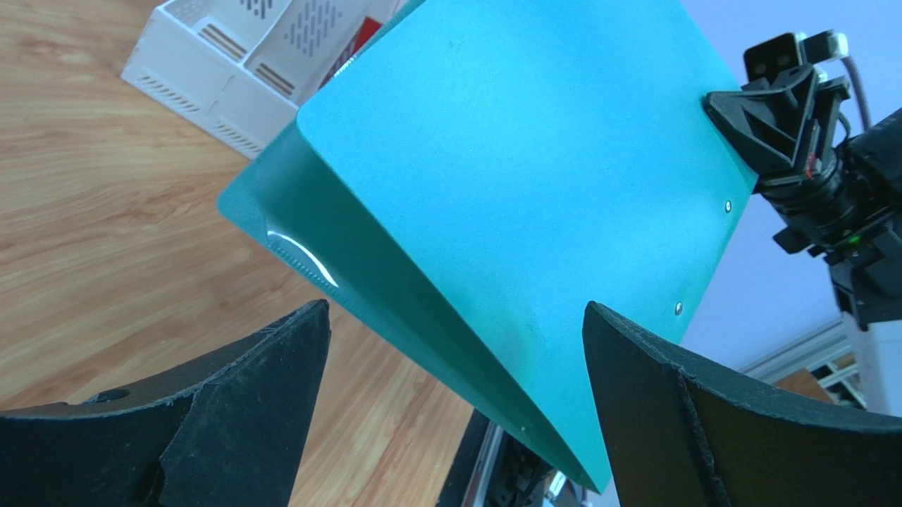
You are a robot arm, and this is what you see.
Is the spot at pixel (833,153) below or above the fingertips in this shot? The spot at pixel (833,153) appears above the fingertips in the shot.
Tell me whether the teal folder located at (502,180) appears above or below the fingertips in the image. The teal folder located at (502,180) appears above the fingertips in the image.
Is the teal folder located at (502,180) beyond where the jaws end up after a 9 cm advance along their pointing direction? no
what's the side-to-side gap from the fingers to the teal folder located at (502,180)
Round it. My estimate is 0.02 m to the right.
